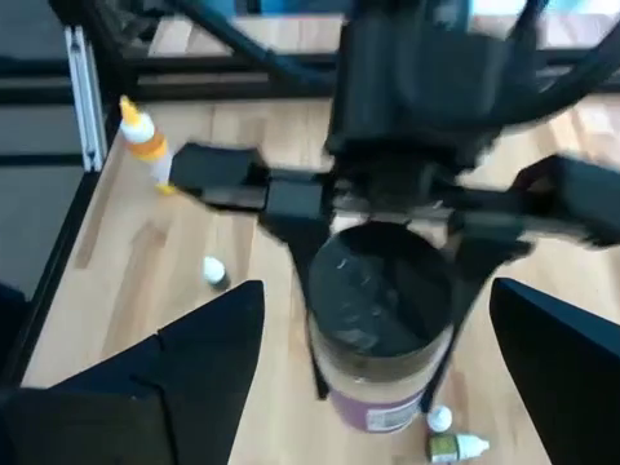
**For this image, determine the depth of the point at <292, 430>.**
34.5 cm or so.

**What is the distance between the point at <76, 165> and the point at <185, 176>, measured point to point?**
That's roughly 42.8 cm.

**So is the point at <76, 165> further from the camera than 100 cm, would you say? Yes or no?**
no

**The point at <180, 413>: less than 10 cm from camera? Yes or no?**
yes

**In the actual world, the point at <420, 171> is how far from the point at <292, 430>?**
I get 27.1 cm.

